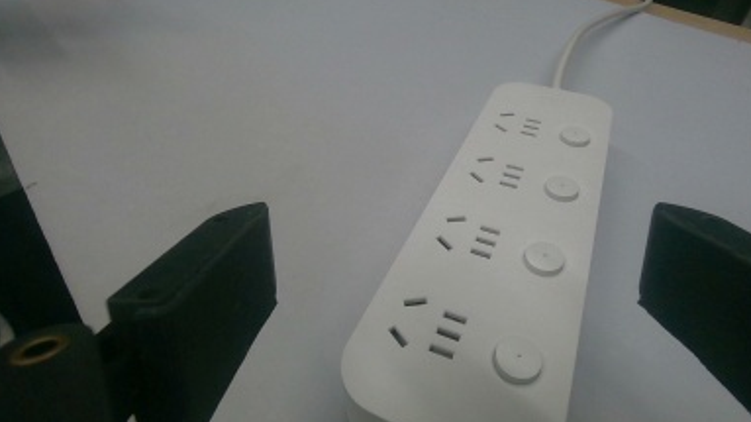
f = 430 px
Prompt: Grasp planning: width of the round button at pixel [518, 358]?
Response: Close to 1.4 cm.

